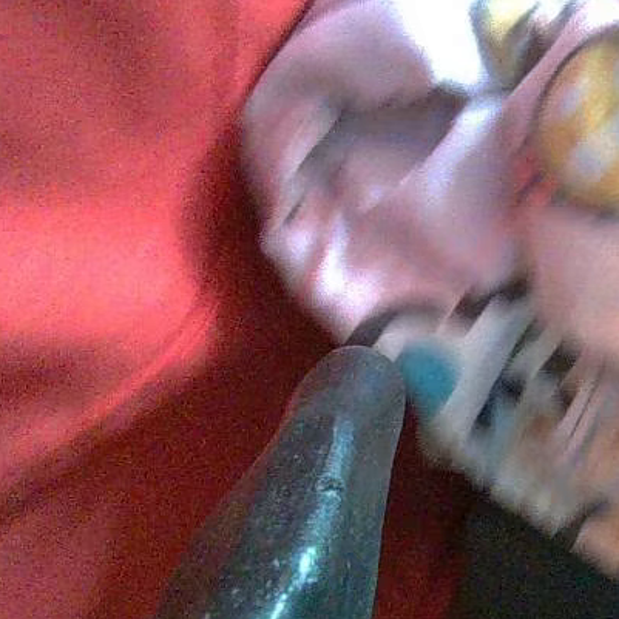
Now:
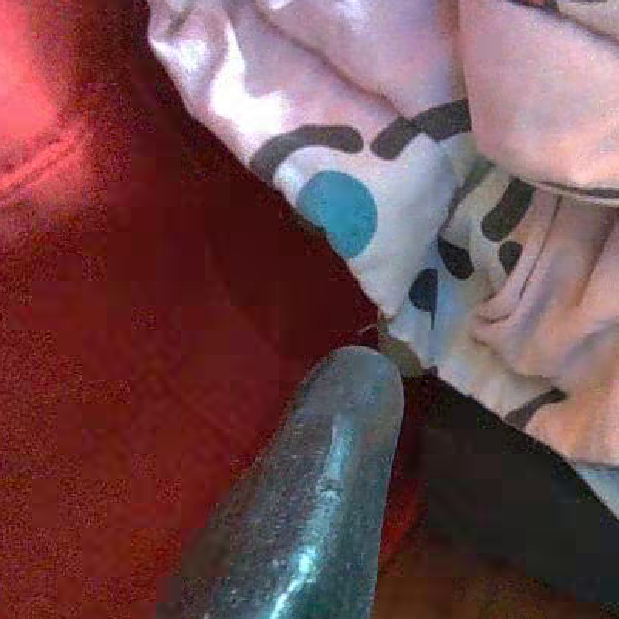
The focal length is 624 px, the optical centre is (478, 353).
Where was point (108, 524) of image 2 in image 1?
hidden
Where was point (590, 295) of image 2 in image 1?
out of view
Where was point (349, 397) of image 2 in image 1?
on the gripper
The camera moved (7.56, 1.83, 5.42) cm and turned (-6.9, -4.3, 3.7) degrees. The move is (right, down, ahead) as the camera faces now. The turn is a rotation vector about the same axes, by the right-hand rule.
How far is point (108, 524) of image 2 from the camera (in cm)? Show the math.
Same point in image 1: hidden, so can't triangulate
Estimated depth ≈ 26.7 cm
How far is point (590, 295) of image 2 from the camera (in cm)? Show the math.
Same point in image 1: out of view, so can't triangulate
Estimated depth ≈ 18.6 cm
